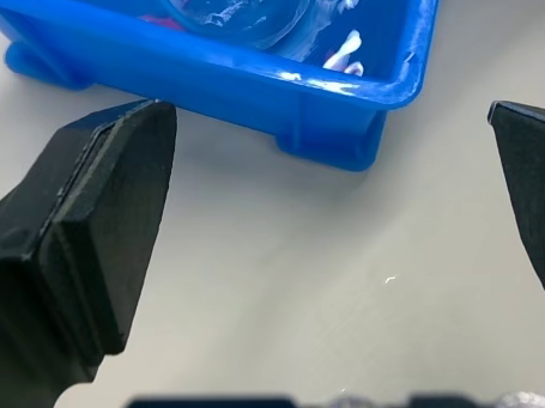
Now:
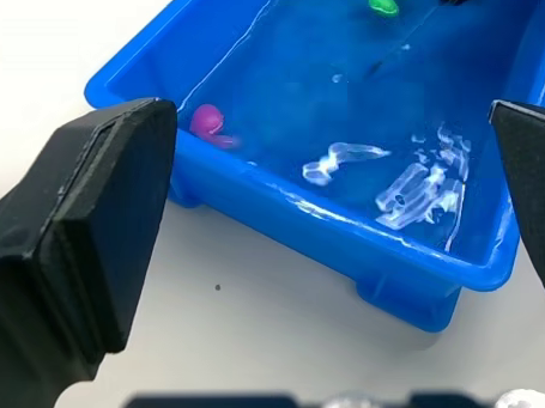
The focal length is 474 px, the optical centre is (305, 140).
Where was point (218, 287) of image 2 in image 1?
hidden
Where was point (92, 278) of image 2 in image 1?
on the gripper
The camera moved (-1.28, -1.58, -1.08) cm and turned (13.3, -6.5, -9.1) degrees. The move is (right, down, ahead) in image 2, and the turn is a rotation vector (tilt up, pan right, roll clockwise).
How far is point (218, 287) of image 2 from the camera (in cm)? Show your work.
In image 1: hidden, so can't triangulate
Depth: about 22.4 cm
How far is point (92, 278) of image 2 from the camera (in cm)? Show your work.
In image 1: it moves with the camera, so can't triangulate
Depth: about 6.3 cm
